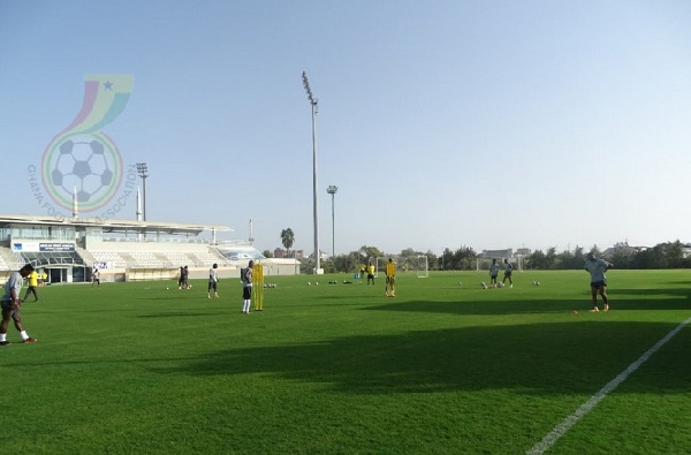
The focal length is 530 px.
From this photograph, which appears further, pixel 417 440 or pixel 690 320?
pixel 690 320

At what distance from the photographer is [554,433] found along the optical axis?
5406 millimetres

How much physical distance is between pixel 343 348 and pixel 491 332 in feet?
13.4

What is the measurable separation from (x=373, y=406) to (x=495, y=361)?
3.47 metres

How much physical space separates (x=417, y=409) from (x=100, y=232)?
270ft

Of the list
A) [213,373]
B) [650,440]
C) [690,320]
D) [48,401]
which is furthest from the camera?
[690,320]

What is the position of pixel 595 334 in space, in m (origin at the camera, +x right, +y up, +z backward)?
(5.70, -2.44, -12.15)

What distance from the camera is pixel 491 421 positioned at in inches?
231

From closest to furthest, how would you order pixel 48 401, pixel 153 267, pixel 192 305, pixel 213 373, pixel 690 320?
pixel 48 401, pixel 213 373, pixel 690 320, pixel 192 305, pixel 153 267

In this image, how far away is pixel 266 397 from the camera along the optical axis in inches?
278

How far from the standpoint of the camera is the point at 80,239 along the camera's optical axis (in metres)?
75.2

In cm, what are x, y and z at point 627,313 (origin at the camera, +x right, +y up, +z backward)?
(873, -268, -1656)

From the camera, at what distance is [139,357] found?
10.4 meters

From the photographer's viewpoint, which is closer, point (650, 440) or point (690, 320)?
point (650, 440)

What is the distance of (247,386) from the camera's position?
7730 millimetres

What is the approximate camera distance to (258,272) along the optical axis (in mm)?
21062

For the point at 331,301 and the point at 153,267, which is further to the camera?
the point at 153,267

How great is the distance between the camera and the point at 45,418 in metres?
6.29

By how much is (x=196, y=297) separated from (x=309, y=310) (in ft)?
37.9

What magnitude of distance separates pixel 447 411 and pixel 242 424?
236 centimetres

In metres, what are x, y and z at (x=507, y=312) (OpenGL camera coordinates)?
(5.32, -2.80, -17.56)

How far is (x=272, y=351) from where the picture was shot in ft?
35.0

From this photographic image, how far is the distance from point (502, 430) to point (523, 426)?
0.26 metres
